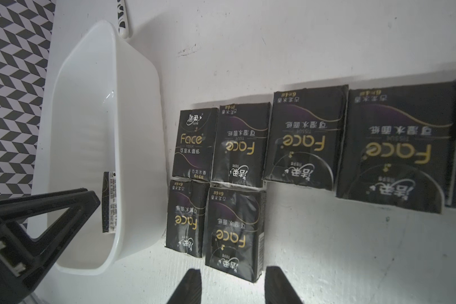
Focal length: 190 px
Input: how much sideways and how much vertical for the gripper to target the pocket tissues at pixel (192, 144)
Reply in plain English.
Output: To point right at the pocket tissues at pixel (192, 144), I need to shift 1.0 in left and 1.0 in up.
Input: Quick check: fingertips to the pocket tissues at pixel (192, 144), along the approach axis, how far? Reply in plain English.
Output: In the pointing direction, the distance still to close between the jaws and the pocket tissues at pixel (192, 144) is 3.8 in.
